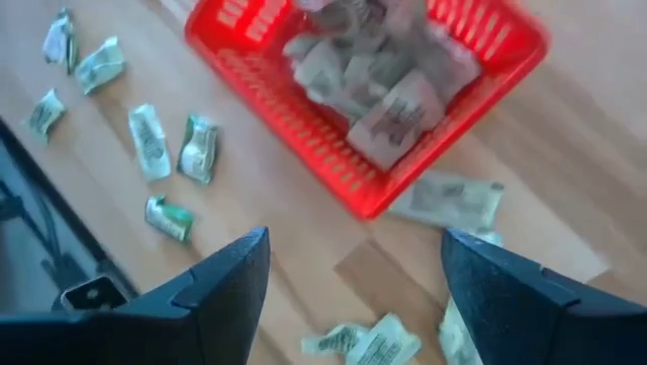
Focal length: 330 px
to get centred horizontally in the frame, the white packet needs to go right.
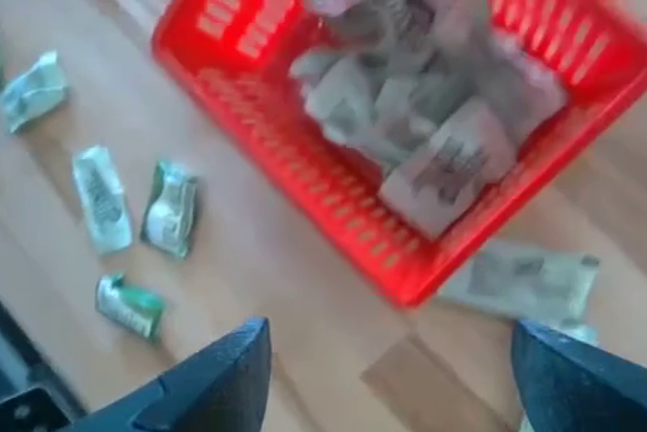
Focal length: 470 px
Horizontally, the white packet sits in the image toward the left.
